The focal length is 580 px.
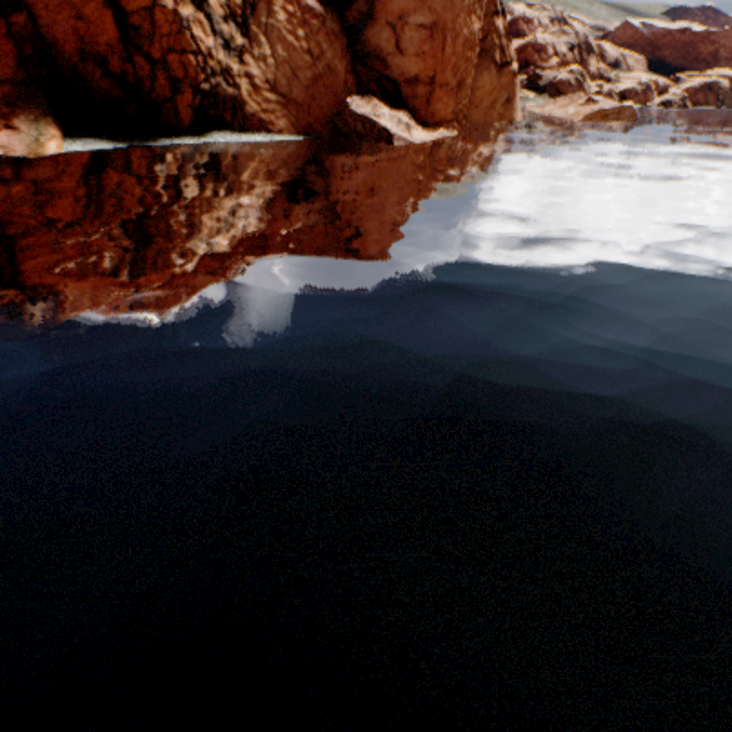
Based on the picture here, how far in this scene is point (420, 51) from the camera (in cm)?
4817

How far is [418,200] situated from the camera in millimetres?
27431

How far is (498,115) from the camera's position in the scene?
5689 cm

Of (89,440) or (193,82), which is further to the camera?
(193,82)

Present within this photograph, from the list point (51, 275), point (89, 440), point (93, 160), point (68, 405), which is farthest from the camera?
point (93, 160)

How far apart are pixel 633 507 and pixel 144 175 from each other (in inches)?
1121

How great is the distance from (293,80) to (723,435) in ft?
135

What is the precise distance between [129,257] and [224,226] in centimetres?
446

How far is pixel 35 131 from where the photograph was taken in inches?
1339

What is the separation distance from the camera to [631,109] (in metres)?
63.0

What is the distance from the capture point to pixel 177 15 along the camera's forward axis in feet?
124

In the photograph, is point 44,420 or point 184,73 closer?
point 44,420

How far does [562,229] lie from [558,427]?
15.1 meters

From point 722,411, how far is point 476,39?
48.0 m

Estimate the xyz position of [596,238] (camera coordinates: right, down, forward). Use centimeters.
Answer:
(927, -512, 2300)

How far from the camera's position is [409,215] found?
25006 mm

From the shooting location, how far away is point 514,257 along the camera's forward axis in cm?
2058

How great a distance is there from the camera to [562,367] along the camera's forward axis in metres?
13.5

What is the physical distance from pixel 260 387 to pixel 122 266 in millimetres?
8844

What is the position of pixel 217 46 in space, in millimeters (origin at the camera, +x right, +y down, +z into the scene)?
(-10027, -21663, 39934)

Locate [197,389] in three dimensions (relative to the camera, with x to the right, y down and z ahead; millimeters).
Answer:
(-3508, 485, 12273)

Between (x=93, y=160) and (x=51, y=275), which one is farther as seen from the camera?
(x=93, y=160)

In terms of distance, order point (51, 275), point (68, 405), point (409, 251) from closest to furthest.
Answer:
point (68, 405)
point (51, 275)
point (409, 251)
